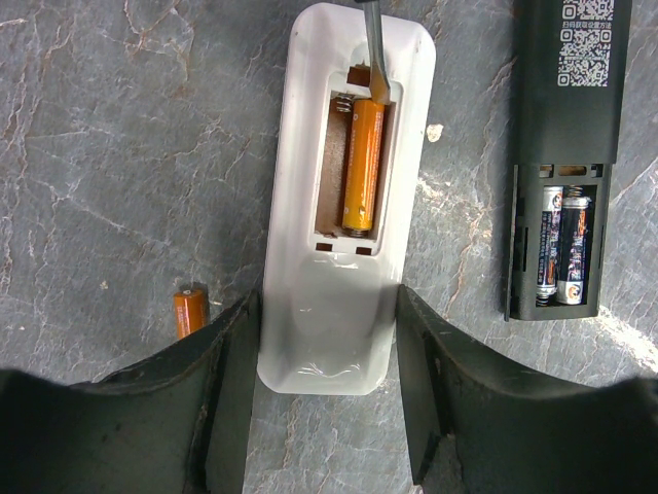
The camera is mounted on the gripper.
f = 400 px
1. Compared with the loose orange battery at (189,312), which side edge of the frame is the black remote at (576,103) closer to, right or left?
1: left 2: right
2: right
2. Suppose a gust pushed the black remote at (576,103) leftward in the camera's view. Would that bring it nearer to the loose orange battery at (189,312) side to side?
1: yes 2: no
1: yes
